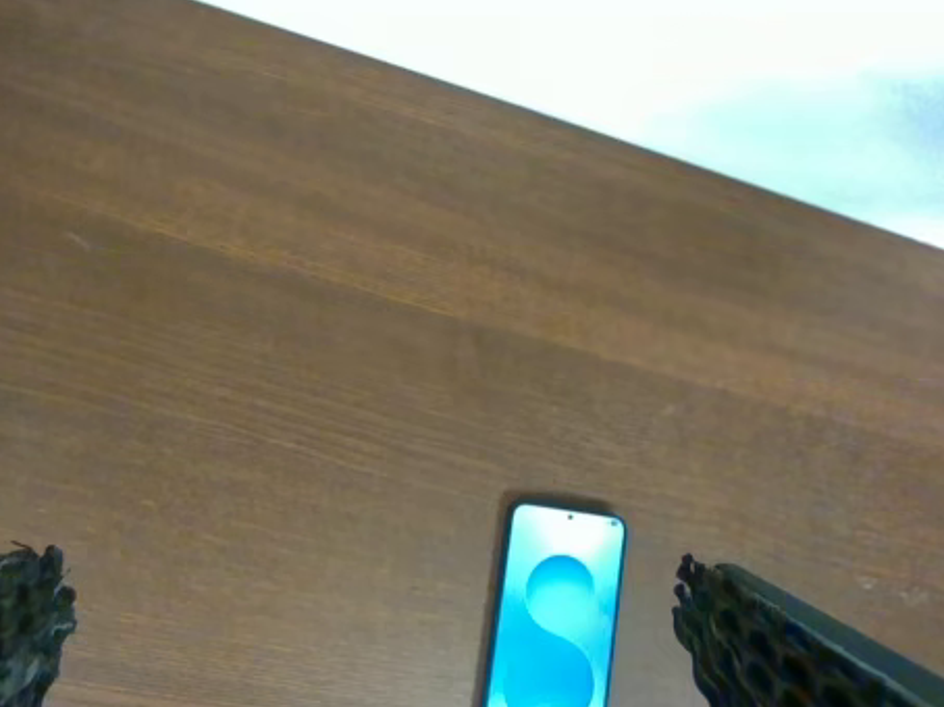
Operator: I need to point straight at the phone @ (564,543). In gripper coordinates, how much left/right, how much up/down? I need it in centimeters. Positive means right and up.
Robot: 10.7, -21.1
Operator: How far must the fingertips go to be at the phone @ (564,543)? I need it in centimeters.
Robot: 34.3
